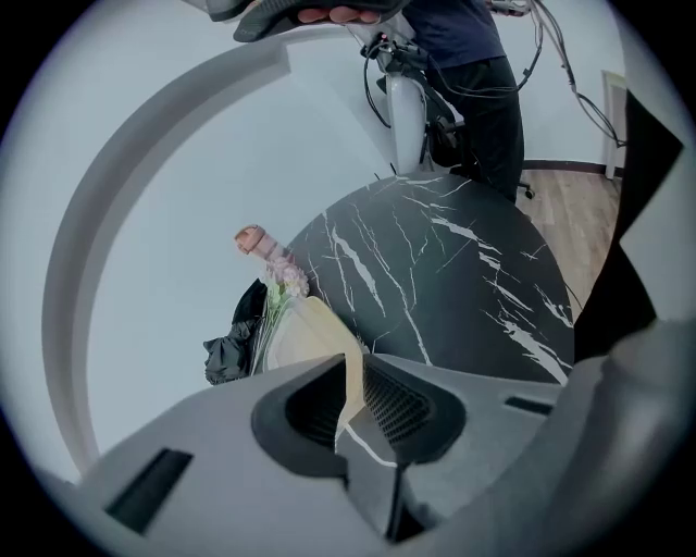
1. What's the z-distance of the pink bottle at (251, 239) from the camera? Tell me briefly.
0.442 meters.
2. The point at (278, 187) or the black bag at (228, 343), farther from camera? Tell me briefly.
The point at (278, 187), it's more distant.
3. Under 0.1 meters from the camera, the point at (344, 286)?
no
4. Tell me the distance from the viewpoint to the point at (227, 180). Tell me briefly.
The camera is 0.473 meters from the point at (227, 180).
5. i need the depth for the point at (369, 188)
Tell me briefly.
Depth: 0.439 meters.
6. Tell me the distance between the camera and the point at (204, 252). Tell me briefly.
Roughly 0.477 meters.
